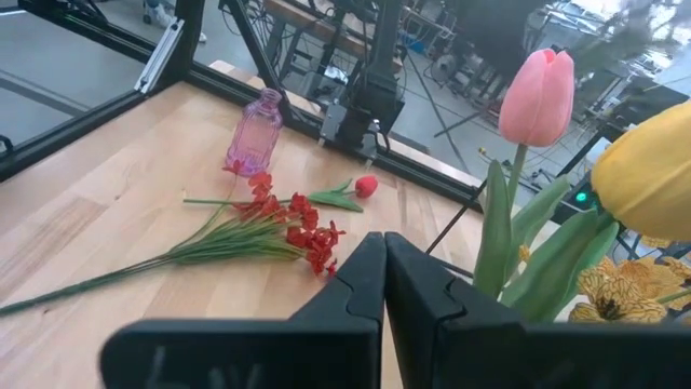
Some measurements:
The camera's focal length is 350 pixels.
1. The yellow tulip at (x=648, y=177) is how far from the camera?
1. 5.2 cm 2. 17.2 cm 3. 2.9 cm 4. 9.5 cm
4
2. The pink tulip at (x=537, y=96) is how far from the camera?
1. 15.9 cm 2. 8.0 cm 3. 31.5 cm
1
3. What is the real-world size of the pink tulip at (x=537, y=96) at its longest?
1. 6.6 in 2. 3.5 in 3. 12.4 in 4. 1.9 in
4
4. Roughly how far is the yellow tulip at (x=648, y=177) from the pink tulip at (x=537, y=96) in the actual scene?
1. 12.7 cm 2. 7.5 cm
2
